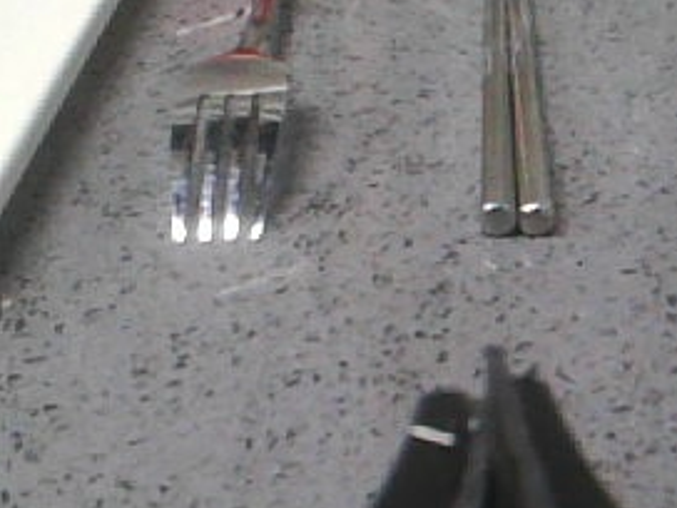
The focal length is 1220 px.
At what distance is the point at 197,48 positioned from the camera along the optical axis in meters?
0.303

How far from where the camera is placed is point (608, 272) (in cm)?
22.3

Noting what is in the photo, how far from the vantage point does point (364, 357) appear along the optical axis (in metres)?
0.211

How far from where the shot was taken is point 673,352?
0.205 metres

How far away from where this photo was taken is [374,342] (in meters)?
0.214

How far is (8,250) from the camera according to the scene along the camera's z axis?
0.243 meters

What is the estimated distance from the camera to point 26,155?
0.820 ft

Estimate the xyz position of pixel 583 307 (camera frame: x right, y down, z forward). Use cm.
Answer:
(4.3, 1.0, 21.6)

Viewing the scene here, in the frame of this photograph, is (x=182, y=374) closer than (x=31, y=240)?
Yes

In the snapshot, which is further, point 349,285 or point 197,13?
point 197,13

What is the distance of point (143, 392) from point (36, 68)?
0.383 feet

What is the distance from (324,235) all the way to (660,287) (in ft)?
0.213

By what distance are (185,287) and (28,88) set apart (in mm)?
86

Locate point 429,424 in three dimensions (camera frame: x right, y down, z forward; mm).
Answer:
(8, 14, 106)

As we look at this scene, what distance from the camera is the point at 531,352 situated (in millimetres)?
208

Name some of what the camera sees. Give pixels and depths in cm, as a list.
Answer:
- chopsticks (513, 53): 28.6 cm
- fork (242, 88): 25.9 cm

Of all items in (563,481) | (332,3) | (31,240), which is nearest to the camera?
(563,481)

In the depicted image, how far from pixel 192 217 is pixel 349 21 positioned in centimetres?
8.7
